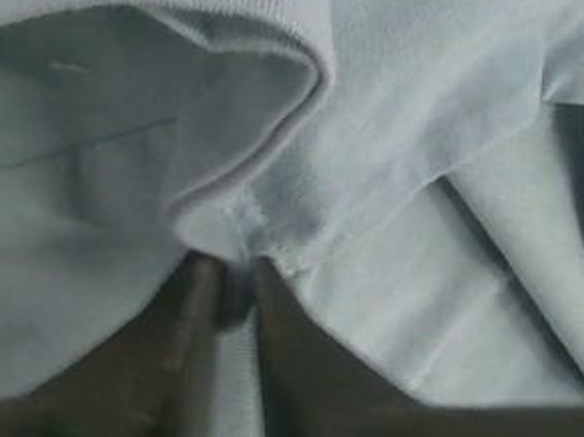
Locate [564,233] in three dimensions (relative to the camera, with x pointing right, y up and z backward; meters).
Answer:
(0.070, -0.004, -0.206)

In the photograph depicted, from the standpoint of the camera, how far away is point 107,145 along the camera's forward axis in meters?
0.15

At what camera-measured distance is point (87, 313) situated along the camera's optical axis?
0.487 ft

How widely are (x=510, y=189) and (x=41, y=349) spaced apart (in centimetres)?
11.5

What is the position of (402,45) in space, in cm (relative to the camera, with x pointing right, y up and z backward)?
(2.0, 3.2, -14.7)

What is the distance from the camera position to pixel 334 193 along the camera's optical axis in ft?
0.49

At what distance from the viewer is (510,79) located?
166 mm

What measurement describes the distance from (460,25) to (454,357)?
9.3 centimetres

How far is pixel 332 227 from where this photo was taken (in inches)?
6.01

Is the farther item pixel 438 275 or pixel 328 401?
pixel 438 275

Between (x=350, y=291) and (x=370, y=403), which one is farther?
(x=350, y=291)

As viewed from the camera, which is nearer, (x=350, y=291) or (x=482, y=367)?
(x=350, y=291)

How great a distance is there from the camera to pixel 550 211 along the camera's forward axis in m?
0.20

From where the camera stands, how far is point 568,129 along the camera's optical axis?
0.656ft

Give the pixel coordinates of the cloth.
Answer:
(215, 47)

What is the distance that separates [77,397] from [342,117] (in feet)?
0.27

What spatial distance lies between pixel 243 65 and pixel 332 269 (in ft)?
0.22

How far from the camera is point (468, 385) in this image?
21.3cm
